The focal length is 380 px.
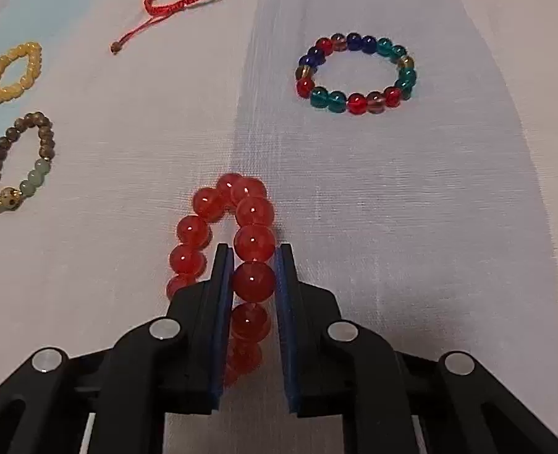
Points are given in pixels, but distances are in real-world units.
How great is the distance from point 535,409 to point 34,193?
0.266m

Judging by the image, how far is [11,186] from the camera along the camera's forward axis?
7.14 inches

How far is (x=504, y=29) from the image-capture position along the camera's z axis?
0.197 m

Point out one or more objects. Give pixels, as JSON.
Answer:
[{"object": "red bead bracelet", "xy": [241, 231]}, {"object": "multicolour glass bracelet", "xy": [356, 73]}]

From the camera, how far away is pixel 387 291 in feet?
0.485

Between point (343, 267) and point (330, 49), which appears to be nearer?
point (343, 267)

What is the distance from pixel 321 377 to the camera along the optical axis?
2.81 inches

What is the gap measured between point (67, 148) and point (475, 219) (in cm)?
21.3

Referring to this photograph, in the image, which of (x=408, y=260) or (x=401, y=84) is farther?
(x=401, y=84)

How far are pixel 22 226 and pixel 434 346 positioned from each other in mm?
205

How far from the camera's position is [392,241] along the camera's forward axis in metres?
0.155

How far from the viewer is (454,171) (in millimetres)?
163

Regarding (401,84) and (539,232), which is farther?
(401,84)

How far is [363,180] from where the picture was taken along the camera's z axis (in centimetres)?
16.6

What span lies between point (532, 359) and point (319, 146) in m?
0.139

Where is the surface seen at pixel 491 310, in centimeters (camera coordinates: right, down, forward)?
(8.8, 3.8, 13.9)

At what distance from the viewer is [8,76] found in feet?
0.746

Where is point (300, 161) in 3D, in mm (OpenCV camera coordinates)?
(10, -30, 172)
